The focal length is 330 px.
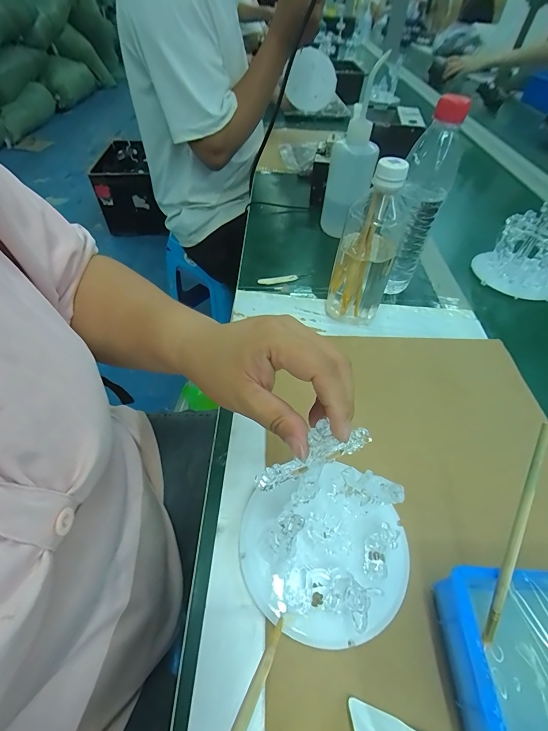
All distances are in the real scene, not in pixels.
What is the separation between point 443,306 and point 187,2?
0.68 meters

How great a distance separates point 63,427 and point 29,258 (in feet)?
0.42

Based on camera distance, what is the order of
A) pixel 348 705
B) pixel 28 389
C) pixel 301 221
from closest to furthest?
pixel 28 389 → pixel 348 705 → pixel 301 221

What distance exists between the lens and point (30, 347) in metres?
0.20

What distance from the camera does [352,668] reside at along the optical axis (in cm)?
22.0

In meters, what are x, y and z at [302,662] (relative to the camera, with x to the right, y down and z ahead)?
(0.019, 0.196, 0.220)

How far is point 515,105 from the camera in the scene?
130.9 cm

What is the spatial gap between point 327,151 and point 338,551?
25.69 inches

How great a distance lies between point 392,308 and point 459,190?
56.1 cm

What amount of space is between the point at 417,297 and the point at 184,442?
39.6cm

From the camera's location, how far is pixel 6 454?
167mm

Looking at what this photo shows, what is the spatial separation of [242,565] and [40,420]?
0.18 meters

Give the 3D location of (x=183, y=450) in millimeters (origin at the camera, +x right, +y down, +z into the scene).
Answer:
(-124, 115, 454)

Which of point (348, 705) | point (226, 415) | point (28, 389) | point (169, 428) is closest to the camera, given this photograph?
point (28, 389)

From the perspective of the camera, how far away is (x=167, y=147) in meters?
0.80

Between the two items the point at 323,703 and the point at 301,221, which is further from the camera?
the point at 301,221

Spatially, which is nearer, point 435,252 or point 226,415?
point 226,415

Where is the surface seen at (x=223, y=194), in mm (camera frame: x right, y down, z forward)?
(-131, -443, 865)

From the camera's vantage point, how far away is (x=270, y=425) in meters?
0.20

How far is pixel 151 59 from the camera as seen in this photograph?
0.62 m

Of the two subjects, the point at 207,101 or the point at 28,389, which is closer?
the point at 28,389

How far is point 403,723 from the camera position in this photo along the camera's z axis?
0.20 m

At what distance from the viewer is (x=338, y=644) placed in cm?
22.6
